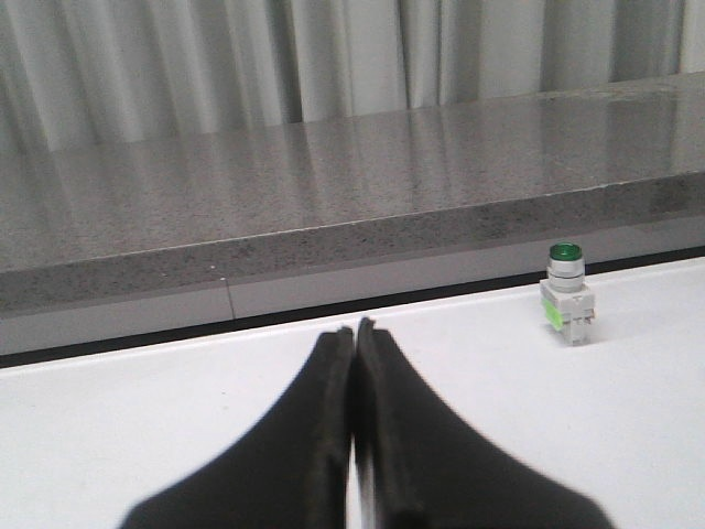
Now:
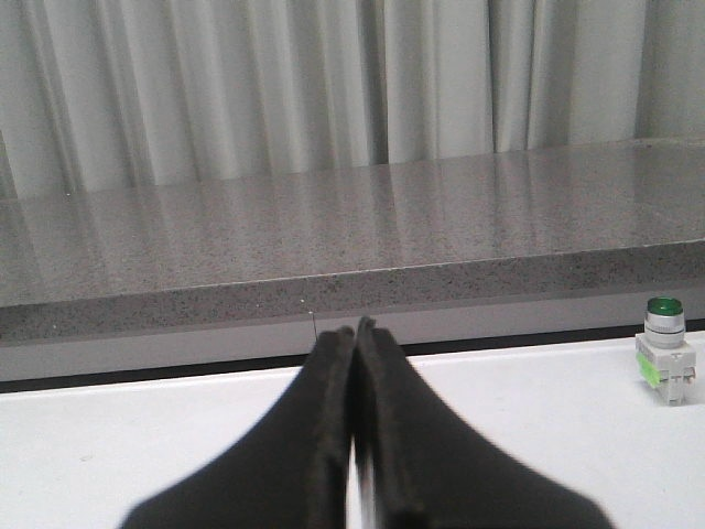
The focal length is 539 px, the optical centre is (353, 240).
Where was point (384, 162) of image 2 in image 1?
[298, 121]
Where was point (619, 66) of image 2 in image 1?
[524, 22]
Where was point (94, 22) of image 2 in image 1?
out of view
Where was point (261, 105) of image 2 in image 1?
[163, 61]
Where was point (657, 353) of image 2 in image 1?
[559, 297]
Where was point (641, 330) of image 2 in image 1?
[545, 276]
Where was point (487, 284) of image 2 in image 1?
[401, 240]
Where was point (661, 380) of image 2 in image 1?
[564, 323]
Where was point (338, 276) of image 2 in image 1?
[249, 239]
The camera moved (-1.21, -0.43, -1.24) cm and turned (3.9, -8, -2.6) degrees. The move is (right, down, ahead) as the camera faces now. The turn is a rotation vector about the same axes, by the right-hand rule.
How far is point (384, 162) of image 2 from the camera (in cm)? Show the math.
Same point in image 1: (298, 121)
Lens distortion: small
Corrected for the turn = (298, 121) rotated by (-3.9, 8, 2.6) degrees = (378, 159)
Shift in x = 378 - 384 = -6 px, too small to triangulate
Depth ≈ 114.7 cm
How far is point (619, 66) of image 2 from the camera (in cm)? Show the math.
Same point in image 1: (524, 22)
Lens distortion: small
Corrected for the turn = (524, 22) rotated by (-3.9, 8, 2.6) degrees = (615, 62)
Shift in x = 615 - 619 = -4 px, too small to triangulate
Depth ≈ 109.3 cm
